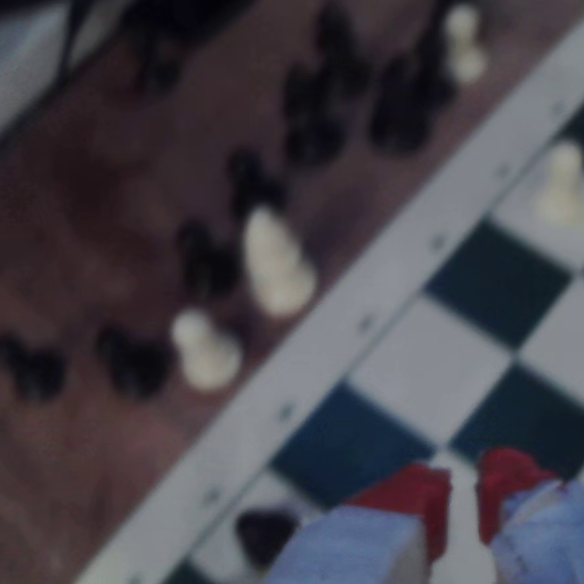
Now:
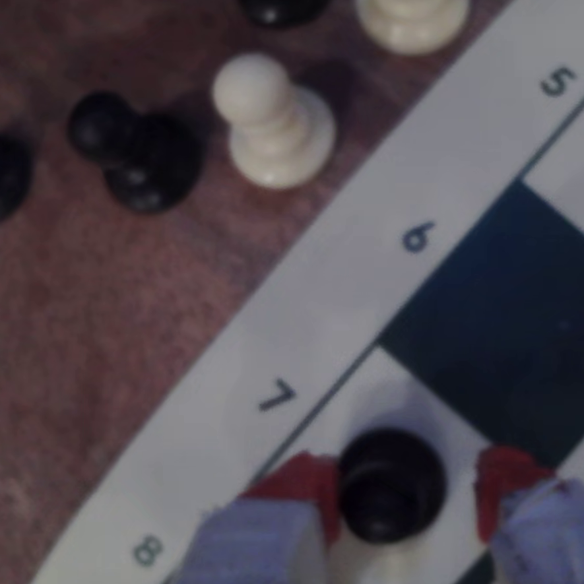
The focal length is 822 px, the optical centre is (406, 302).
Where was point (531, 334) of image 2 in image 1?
[349, 462]
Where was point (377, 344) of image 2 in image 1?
[265, 468]
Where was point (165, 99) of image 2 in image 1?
[145, 338]
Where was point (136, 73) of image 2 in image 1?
[128, 321]
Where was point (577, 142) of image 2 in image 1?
[375, 357]
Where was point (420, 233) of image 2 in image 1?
[287, 410]
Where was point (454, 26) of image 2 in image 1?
[306, 296]
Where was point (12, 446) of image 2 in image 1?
[50, 530]
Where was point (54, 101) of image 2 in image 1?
[78, 334]
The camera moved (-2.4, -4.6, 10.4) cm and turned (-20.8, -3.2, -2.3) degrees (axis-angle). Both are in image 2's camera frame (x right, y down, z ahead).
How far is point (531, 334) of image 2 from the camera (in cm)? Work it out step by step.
Same point in image 1: (349, 462)
Lens distortion: small
Without the rotation = (349, 462) rotated by (20.8, 3.2, 2.3) degrees = (395, 159)
Shift in y = 159 - 334 = -175 px
Pixels from centre = 159 - 302 = -143 px
Depth = (focal length * move down - pixels from centre * move ahead) / shift = (822 * (-4.6) - (-143) * 10.4) / (-175) = (-3781.2 - (-1487.2)) / (-175) = -2294 / (-175) = 13.1 cm
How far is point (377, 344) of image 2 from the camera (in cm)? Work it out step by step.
Same point in image 1: (265, 468)
Lens distortion: too large to triangulate
Estimated depth: about 13.7 cm
